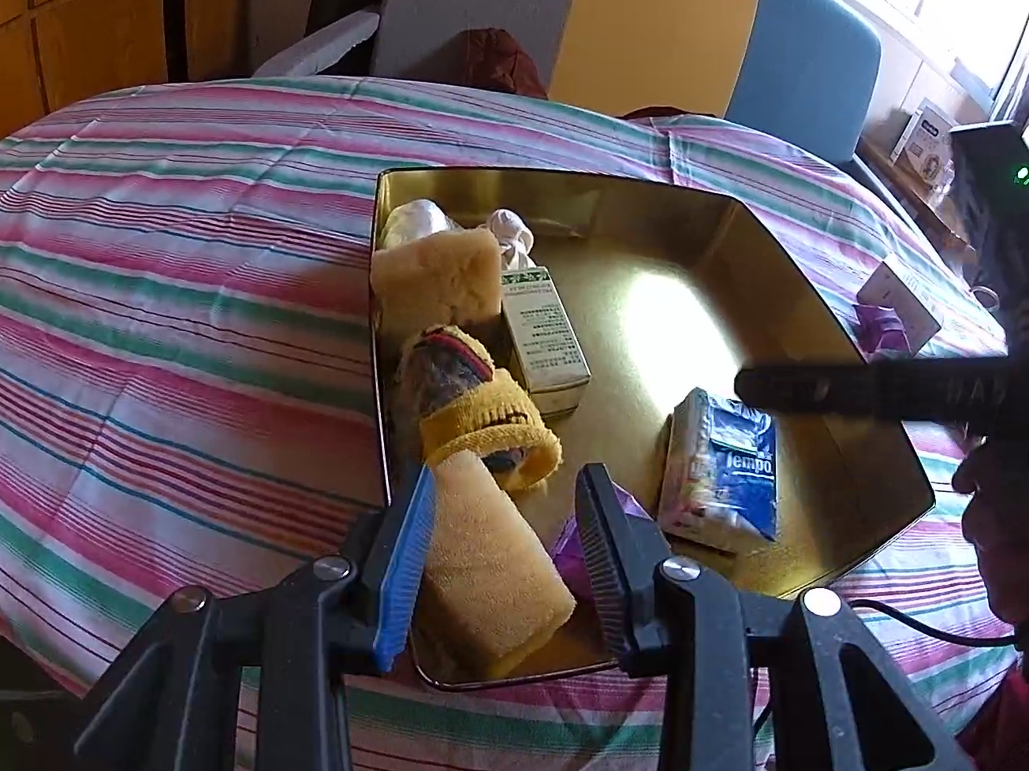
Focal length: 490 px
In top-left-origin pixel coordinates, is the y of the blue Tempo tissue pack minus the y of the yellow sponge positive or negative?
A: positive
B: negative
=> A: positive
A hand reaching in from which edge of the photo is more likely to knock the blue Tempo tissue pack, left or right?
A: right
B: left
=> A: right
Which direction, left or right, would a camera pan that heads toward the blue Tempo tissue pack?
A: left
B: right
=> B: right
